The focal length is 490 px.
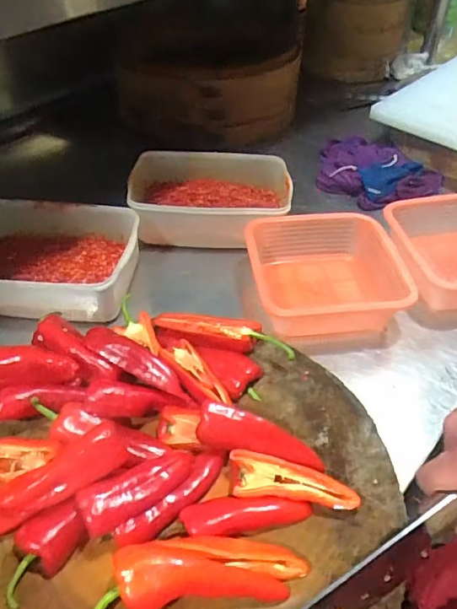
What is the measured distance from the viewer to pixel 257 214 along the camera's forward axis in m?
0.767

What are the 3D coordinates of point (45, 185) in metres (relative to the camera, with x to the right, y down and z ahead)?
(-0.460, -0.301, 1.229)

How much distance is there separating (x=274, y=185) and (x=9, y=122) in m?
0.649

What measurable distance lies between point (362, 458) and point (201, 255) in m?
0.444

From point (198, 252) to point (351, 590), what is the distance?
0.548 m

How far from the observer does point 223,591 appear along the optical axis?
1.249ft

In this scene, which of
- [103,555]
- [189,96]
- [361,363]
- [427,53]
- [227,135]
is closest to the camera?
[103,555]

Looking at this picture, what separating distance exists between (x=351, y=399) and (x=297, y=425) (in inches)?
2.59

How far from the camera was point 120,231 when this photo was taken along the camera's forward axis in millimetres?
786

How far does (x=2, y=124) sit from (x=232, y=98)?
1.720ft

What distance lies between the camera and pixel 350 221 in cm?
76.6

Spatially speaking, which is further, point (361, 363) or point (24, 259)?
point (24, 259)

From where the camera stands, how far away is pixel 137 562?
1.237ft

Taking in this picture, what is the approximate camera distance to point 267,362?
0.571m

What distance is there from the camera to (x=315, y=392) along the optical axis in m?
0.537

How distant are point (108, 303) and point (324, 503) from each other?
15.10 inches

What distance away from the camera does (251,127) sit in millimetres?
1102

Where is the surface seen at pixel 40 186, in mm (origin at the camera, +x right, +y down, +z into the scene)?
(-472, -295, 1221)

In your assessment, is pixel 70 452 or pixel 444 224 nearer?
pixel 70 452

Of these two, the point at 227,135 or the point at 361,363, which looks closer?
the point at 361,363

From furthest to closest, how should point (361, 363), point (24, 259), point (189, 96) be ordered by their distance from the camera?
point (189, 96), point (24, 259), point (361, 363)

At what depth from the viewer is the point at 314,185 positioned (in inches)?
38.56

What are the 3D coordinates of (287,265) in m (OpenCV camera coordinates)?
(0.096, -0.063, 0.785)
